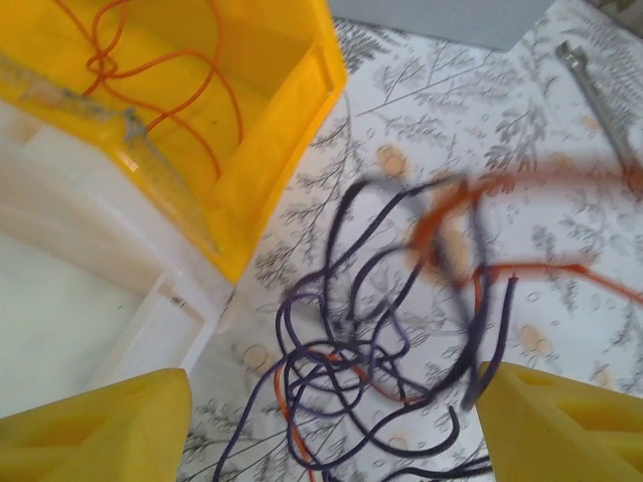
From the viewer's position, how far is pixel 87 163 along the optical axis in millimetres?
88

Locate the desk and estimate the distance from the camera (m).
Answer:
(452, 111), 0.253 m

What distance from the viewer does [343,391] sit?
163mm

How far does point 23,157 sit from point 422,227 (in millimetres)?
172

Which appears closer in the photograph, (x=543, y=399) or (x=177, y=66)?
(x=543, y=399)

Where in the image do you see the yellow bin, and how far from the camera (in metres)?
(290,130), 0.158 metres

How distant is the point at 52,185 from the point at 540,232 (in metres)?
0.24

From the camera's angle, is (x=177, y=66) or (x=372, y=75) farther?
(x=372, y=75)

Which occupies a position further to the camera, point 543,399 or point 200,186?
point 200,186

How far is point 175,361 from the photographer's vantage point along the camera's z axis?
0.12 m

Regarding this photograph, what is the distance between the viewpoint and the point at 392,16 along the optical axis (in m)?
0.26

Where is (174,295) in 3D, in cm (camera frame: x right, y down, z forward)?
(-4.1, 1.5, 11.1)

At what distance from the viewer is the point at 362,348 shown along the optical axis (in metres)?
0.17

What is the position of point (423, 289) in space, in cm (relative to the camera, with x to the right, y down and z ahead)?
(5.0, 2.4, 19.3)

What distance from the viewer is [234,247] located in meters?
0.13

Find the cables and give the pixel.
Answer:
[352, 341]

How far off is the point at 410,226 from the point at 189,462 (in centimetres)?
14.4

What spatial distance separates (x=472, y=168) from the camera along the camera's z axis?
0.24 metres

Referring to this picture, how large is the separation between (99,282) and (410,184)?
158 millimetres

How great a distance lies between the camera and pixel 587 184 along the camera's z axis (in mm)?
265
